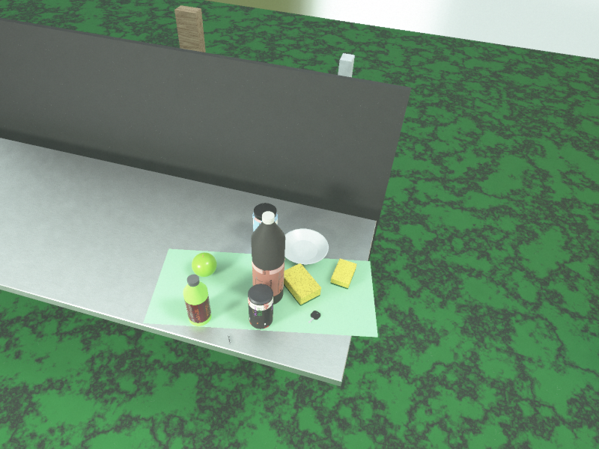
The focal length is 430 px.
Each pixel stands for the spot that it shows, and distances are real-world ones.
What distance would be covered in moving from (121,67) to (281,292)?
38.46 inches

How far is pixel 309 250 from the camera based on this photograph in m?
1.395

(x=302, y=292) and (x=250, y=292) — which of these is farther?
(x=302, y=292)

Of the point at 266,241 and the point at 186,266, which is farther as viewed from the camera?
the point at 186,266

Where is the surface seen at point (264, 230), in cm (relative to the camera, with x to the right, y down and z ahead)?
(-8.5, 1.6, 106.5)

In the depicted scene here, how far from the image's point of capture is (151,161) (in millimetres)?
1785

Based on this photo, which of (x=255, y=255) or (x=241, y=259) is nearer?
(x=255, y=255)

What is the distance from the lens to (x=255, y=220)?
131.3 cm

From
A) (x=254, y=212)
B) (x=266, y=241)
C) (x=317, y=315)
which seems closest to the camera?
(x=266, y=241)

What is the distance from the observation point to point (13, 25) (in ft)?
4.994

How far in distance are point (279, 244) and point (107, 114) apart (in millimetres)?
1028

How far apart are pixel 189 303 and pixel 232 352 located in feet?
0.564

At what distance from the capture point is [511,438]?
1.754m

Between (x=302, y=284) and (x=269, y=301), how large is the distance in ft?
0.541

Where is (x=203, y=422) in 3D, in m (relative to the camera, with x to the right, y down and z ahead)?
(-0.386, 0.794, 1.740)

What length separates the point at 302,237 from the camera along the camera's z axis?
1.429 metres

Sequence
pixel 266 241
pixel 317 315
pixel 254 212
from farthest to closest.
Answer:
pixel 254 212
pixel 317 315
pixel 266 241

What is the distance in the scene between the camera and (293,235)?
1424 millimetres

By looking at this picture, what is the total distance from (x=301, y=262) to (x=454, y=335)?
1.131m

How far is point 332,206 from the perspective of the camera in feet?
5.528

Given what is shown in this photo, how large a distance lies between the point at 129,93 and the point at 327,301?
1.043m

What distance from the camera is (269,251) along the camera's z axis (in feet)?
3.542

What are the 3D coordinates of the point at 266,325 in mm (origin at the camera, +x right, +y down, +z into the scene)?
(-88, 275, 1177)
